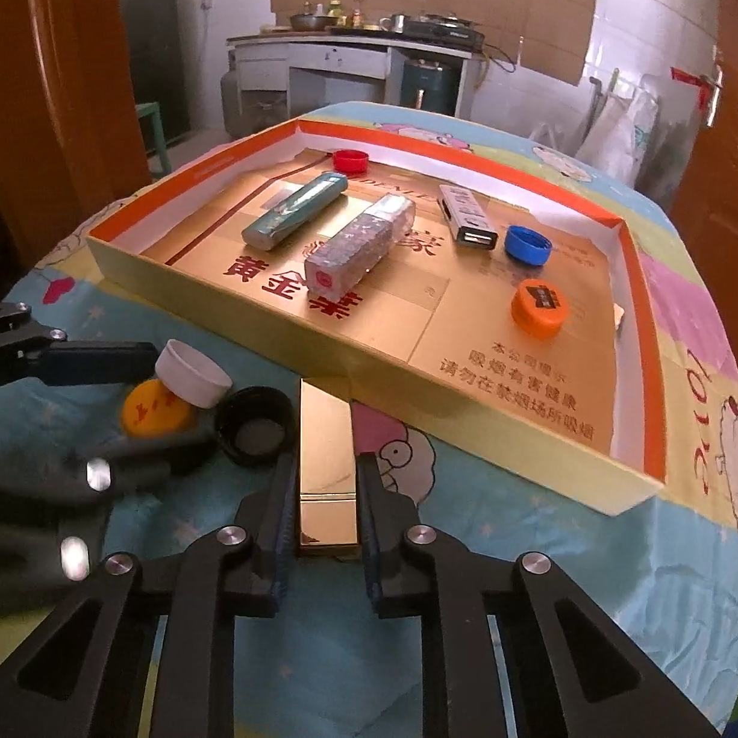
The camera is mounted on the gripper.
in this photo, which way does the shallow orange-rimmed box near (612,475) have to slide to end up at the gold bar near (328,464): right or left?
left
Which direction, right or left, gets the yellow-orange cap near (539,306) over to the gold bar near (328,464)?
left
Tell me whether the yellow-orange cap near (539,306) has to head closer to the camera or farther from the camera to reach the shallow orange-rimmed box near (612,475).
closer
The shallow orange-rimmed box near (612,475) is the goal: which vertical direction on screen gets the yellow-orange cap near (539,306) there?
down
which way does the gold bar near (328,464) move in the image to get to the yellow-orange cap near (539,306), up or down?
up
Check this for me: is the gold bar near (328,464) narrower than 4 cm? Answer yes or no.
yes
